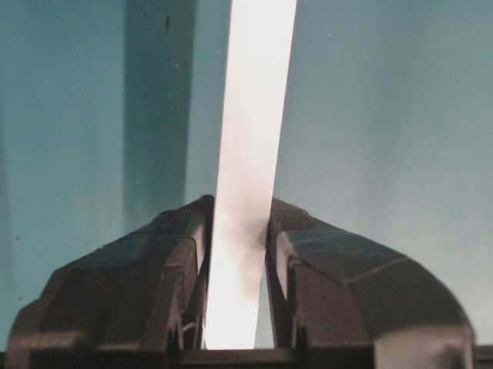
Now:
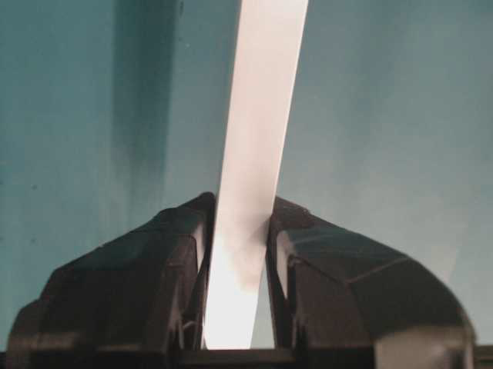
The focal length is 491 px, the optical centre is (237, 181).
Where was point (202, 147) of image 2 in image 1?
[198, 190]
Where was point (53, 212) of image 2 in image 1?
[34, 280]
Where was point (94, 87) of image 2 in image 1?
[70, 131]
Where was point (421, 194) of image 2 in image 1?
[460, 223]
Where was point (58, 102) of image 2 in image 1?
[31, 152]
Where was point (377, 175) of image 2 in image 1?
[406, 206]
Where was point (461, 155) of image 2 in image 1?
out of view
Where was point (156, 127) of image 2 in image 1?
[144, 172]
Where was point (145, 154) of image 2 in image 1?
[134, 203]
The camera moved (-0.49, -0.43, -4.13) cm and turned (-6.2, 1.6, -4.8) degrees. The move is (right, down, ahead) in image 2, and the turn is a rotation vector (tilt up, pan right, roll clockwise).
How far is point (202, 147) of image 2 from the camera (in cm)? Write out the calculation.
Same point in image 1: (198, 190)
Lens distortion: small
Corrected for the turn = (198, 190) rotated by (6.2, -1.6, 4.8) degrees = (186, 133)
Shift in x = 186 − 202 = -16 px
Pixels from centre = 186 − 237 = -51 px
Depth = (focal length × move right − pixels from centre × move ahead) / shift = (491 × (-0.49) − (-51) × (-4.13)) / (-16) = (-240.59 − 210.63) / (-16) = -451.22 / (-16) = 28.2 cm
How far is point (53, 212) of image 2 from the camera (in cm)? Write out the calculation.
Same point in image 1: (34, 280)
Lens distortion: small
Corrected for the turn = (34, 280) rotated by (6.2, -1.6, 4.8) degrees = (15, 209)
Shift in x = 15 − 53 = -38 px
Pixels from centre = 15 − 237 = -222 px
Depth = (focal length × move right − pixels from centre × move ahead) / shift = (491 × (-0.49) − (-222) × (-4.13)) / (-38) = (-240.59 − 916.86) / (-38) = -1157.45 / (-38) = 30.5 cm
